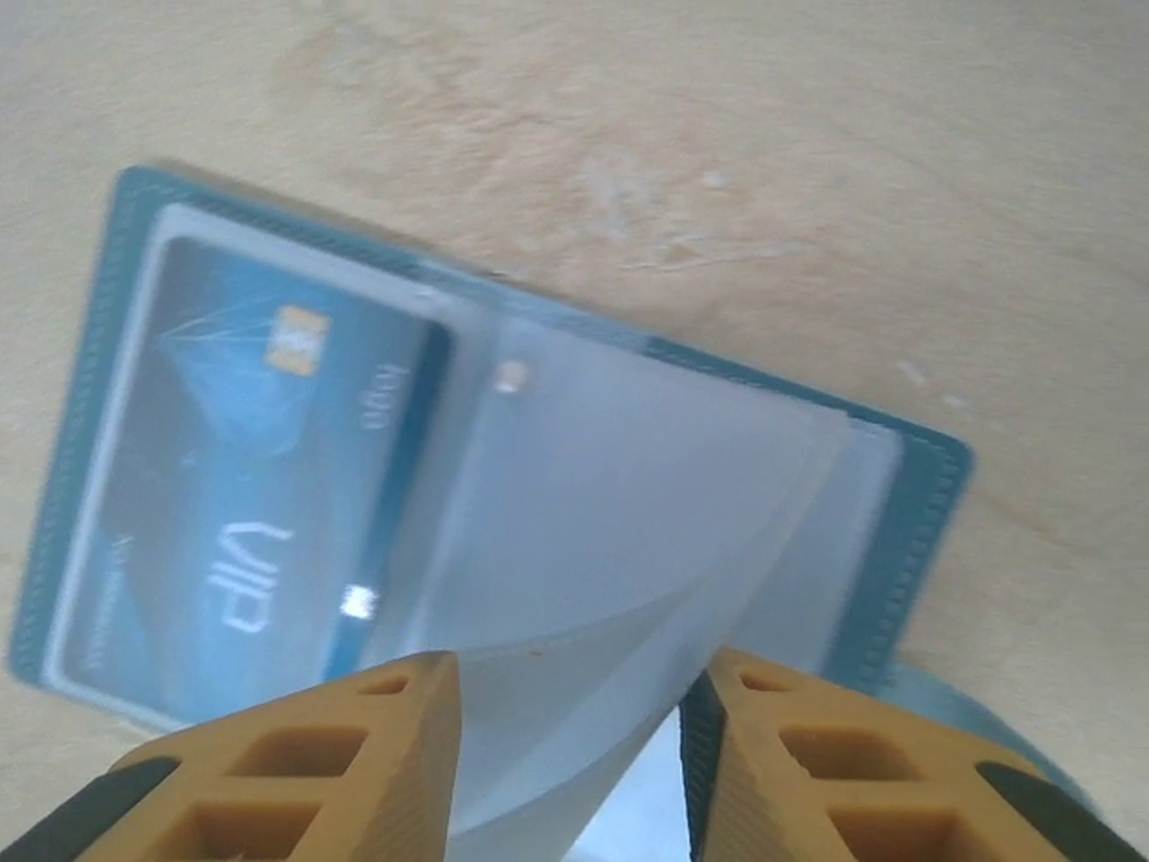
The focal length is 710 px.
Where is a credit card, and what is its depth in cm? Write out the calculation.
Position in the image: (264, 430)
Endpoints: (181, 721), (308, 268)
Apparent span = sqrt((308 - 181)^2 + (721 - 268)^2) = 470 px
Physical span: about 9.1 cm
Distance = focal length * physical span / apparent span = 710 * 9.1 / 470 = 13.7 cm
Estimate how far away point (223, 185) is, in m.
0.13
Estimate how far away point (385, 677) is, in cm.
8.3
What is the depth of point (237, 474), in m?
0.13
